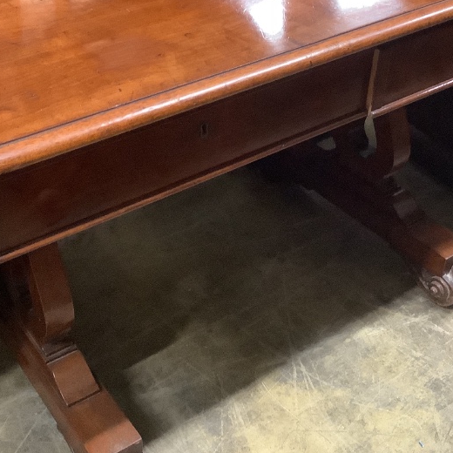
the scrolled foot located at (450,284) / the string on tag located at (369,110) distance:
0.55 meters
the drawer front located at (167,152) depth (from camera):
1.37 meters
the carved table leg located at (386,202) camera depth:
2.04 meters
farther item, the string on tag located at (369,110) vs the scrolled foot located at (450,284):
the scrolled foot
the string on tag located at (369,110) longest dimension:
0.14 meters
